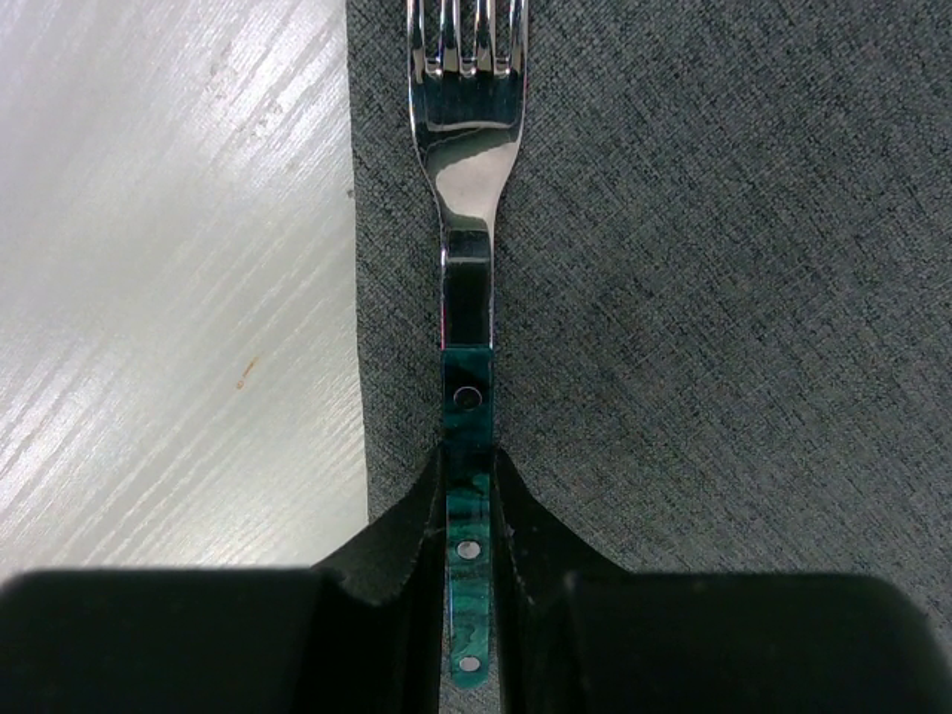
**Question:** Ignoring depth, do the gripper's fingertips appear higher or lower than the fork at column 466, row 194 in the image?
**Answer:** lower

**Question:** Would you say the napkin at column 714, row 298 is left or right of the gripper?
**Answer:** right

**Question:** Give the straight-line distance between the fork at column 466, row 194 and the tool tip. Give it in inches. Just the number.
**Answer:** 2.4

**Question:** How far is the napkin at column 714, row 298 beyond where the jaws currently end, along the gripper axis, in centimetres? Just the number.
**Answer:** 1.9

